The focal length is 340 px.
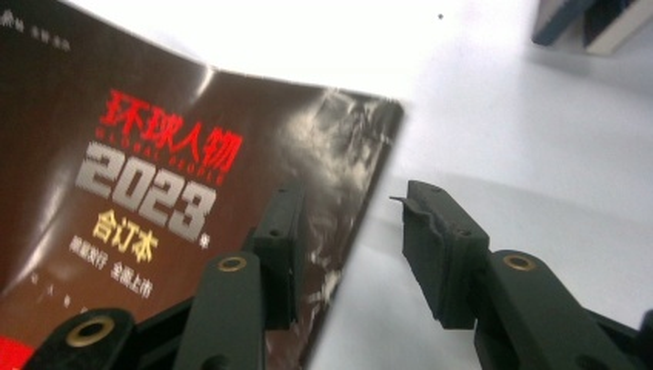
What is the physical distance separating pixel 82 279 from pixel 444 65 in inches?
7.36

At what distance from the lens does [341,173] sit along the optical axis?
132 mm

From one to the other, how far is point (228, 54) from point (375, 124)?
0.090 meters

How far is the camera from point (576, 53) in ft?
0.380

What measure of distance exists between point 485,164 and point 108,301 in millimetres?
167

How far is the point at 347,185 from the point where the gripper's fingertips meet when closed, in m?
0.018

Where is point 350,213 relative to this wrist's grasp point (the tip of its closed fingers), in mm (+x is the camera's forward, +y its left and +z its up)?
(13, 0, -4)

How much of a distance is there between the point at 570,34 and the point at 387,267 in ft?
0.345

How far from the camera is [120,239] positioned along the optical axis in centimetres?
15.6

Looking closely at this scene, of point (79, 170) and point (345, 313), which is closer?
point (345, 313)

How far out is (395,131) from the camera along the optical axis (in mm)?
130

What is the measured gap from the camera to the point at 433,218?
79 millimetres

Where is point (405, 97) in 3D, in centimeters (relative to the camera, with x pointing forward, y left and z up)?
(13.3, -3.2, 3.5)

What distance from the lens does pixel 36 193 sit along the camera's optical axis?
0.175 meters

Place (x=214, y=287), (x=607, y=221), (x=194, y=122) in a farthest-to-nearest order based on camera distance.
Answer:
(x=194, y=122)
(x=607, y=221)
(x=214, y=287)

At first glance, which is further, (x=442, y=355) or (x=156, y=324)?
(x=442, y=355)

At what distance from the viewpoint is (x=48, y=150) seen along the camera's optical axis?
0.572 feet

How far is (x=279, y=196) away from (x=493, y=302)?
0.057m

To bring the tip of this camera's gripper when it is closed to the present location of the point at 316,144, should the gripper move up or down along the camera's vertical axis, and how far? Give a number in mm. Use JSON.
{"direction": "up", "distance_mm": 24}

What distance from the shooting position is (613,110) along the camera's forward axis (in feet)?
0.351

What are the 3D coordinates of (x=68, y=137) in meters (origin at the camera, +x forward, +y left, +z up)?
(0.177, 0.137, 0.025)

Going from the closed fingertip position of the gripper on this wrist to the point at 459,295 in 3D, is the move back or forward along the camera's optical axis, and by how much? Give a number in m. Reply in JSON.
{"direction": "back", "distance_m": 0.040}

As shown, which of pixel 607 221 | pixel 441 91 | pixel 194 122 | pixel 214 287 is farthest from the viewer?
pixel 194 122

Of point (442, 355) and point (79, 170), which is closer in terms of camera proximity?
point (442, 355)

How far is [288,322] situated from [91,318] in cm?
3.7

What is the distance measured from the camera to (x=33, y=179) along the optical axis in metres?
0.174

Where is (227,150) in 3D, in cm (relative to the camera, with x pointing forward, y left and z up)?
(15.1, 4.5, 1.6)
